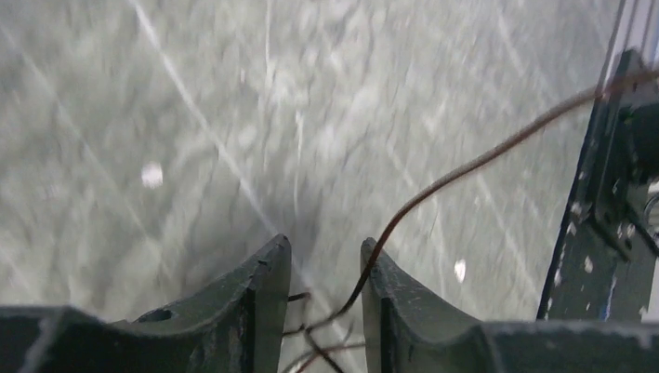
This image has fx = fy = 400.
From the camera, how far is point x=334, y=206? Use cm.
Looks like 18.1 centimeters.
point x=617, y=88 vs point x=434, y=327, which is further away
Point x=617, y=88 is further.
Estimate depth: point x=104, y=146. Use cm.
It's 13.8 centimeters away.
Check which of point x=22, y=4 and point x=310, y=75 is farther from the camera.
Point x=310, y=75, it's more distant.
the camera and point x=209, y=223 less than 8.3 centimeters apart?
No
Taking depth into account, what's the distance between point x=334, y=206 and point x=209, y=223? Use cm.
I'd say 5.6 centimeters.
